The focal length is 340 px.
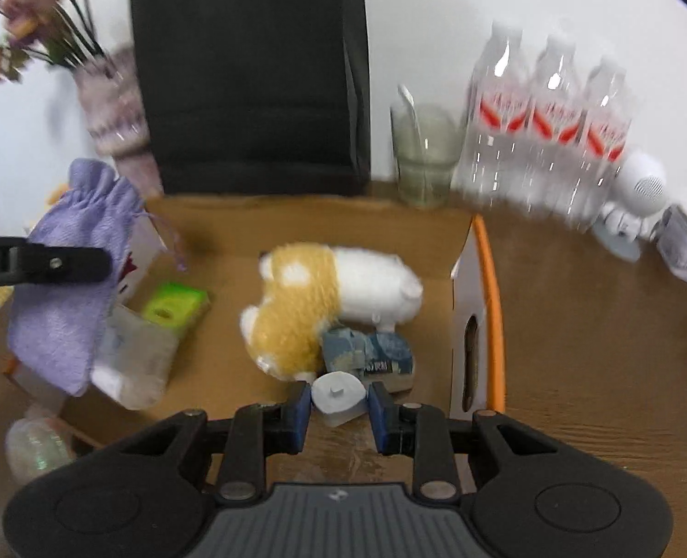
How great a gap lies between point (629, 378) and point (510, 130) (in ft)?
0.888

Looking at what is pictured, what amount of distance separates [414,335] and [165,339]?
18.7 cm

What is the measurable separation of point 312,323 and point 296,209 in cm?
11.2

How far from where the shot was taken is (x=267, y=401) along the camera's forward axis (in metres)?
0.224

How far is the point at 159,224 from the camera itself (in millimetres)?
330

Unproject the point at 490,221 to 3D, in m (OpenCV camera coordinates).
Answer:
(0.171, -0.069, 0.370)

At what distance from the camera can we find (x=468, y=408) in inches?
7.02

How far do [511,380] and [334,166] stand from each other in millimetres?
255

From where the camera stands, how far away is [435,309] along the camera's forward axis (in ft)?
0.905

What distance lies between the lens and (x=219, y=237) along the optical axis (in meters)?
0.325

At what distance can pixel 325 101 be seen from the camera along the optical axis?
0.285 m

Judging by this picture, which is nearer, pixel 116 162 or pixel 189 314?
pixel 189 314

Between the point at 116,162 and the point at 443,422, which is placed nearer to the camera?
the point at 443,422

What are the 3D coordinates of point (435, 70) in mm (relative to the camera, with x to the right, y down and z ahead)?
(106, -245, 336)

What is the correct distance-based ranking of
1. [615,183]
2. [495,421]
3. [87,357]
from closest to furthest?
1. [495,421]
2. [87,357]
3. [615,183]

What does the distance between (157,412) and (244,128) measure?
11.13 inches

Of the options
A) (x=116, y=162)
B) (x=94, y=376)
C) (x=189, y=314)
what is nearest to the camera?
(x=94, y=376)

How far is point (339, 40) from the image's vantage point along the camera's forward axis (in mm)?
240

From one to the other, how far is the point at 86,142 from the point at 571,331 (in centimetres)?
85.2

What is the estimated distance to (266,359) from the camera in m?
0.203

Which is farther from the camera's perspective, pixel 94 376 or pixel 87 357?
pixel 94 376

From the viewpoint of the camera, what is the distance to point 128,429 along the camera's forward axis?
0.204 meters

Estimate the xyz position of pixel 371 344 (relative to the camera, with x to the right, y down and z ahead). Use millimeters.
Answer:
(18, 41, 214)
